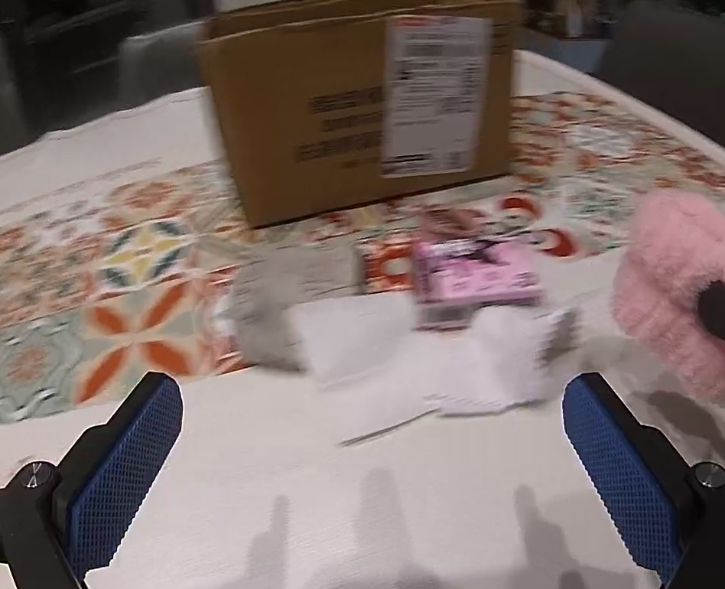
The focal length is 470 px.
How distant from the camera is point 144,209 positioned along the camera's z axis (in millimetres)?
403

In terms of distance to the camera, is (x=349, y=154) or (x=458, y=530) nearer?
(x=458, y=530)

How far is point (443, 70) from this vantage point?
0.303 meters

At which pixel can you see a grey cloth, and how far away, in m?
(279,306), 0.274 m

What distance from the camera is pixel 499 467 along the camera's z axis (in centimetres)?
20.3

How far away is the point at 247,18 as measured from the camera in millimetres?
363

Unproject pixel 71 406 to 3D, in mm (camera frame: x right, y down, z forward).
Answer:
(-177, 73, 243)

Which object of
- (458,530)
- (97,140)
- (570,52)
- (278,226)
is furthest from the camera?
(570,52)

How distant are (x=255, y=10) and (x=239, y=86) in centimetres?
14.8

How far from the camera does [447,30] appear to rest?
282mm

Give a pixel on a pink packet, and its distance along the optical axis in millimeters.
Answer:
[474,279], 256 millimeters

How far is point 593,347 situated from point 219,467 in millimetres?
211

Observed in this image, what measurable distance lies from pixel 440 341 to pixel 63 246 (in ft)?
1.129

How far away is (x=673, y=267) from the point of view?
131 mm

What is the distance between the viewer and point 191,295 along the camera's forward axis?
0.309 metres

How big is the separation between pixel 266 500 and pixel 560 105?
52.0 cm

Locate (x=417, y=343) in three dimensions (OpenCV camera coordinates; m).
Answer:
(0.031, 0.027, 0.262)

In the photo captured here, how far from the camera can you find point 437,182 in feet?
1.207

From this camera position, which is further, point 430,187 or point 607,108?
point 607,108
